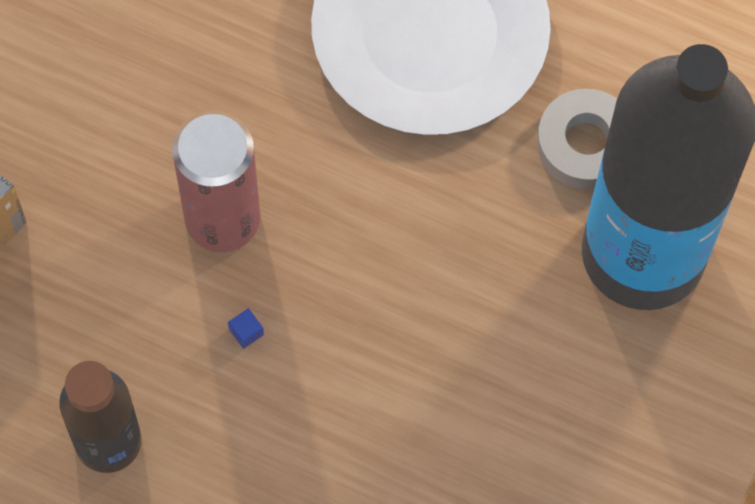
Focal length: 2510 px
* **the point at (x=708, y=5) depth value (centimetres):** 182
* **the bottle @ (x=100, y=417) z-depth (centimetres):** 160
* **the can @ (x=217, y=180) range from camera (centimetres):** 163
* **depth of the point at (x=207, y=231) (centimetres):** 171
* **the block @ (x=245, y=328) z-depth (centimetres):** 171
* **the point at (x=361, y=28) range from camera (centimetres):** 181
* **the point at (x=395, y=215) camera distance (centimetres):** 176
